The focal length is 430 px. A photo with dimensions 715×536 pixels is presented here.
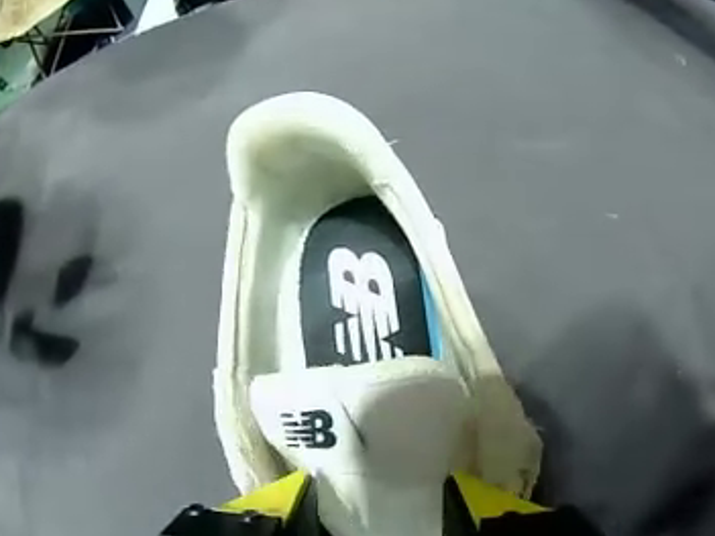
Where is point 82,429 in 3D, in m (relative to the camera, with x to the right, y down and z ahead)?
(-0.175, 0.093, 0.216)

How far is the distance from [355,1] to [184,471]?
0.349 metres

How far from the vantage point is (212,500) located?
193 mm

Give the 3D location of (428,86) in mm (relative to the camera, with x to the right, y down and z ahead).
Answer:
(43, -118, 259)

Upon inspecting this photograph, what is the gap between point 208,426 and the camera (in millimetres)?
207

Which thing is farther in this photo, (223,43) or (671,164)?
(223,43)

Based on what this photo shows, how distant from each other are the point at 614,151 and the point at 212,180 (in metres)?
0.249

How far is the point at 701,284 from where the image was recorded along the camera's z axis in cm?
19.4

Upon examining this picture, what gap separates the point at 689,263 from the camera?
0.199 metres

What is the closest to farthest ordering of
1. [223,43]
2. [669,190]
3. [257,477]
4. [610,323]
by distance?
[257,477]
[610,323]
[669,190]
[223,43]

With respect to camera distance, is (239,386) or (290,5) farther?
(290,5)

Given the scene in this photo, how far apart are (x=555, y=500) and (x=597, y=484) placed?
2.5cm

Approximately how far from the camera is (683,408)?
0.174 metres

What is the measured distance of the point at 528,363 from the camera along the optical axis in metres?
0.196

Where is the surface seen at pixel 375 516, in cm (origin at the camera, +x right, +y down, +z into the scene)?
(0.4, 6.8, 10.5)

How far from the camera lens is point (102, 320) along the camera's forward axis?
23.6 cm

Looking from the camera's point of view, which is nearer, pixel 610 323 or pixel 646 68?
pixel 610 323

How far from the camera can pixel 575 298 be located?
203 millimetres

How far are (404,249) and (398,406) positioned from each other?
0.071 meters

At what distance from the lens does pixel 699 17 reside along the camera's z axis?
273mm

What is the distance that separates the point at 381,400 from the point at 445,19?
0.947 ft

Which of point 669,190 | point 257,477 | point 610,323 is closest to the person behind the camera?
point 257,477

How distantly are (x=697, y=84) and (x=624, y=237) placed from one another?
0.183 m
